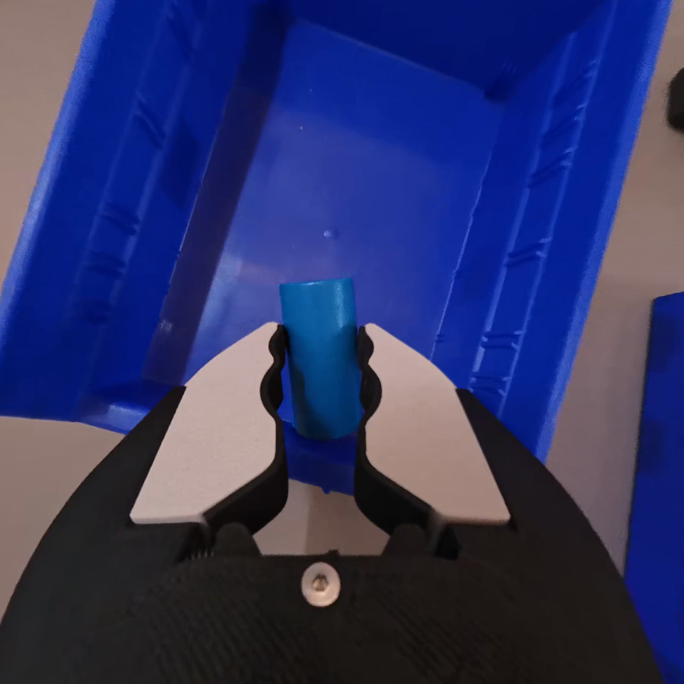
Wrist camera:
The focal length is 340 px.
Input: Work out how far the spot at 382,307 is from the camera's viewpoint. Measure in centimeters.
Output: 23.5
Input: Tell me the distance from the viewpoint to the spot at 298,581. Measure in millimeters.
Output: 49
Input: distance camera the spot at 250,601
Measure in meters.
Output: 0.046
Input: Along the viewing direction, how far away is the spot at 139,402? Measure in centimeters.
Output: 17.6
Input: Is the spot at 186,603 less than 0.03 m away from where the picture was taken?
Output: no
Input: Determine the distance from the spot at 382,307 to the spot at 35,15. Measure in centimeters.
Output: 29.1
